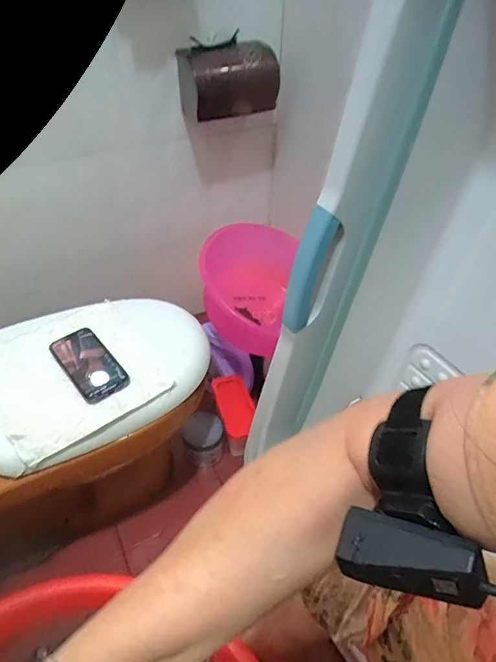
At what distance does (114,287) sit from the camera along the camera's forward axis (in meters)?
1.393

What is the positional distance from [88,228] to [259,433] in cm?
78.6

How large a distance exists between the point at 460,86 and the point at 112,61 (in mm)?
787

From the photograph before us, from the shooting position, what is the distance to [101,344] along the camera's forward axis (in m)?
0.818

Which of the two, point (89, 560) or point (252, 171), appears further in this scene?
point (252, 171)

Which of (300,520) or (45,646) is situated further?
(45,646)

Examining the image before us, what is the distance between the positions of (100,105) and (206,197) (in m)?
0.339

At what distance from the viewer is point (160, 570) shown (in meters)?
0.272

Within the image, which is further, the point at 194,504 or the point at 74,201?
the point at 74,201

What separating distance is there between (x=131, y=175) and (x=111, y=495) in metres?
0.804

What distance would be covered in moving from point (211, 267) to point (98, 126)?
44.4 cm

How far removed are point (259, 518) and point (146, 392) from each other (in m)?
0.536

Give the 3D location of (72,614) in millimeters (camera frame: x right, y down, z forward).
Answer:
(-272, 439, 715)

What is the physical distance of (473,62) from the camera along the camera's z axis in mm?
554

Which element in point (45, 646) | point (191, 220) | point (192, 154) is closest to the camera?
point (45, 646)

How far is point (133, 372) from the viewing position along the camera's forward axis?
793 millimetres

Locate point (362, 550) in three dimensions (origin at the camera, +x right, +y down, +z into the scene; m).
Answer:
(0.060, 0.115, 0.242)

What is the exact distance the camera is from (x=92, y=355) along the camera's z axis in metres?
0.800

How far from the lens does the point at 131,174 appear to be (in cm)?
122.8

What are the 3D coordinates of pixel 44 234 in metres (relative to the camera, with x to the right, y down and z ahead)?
(-0.550, -0.262, 1.246)

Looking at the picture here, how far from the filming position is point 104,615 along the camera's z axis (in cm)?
26.1

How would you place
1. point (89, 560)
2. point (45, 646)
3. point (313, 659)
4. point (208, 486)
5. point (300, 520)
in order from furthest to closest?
point (208, 486)
point (89, 560)
point (313, 659)
point (45, 646)
point (300, 520)

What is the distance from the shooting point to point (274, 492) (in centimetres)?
27.5
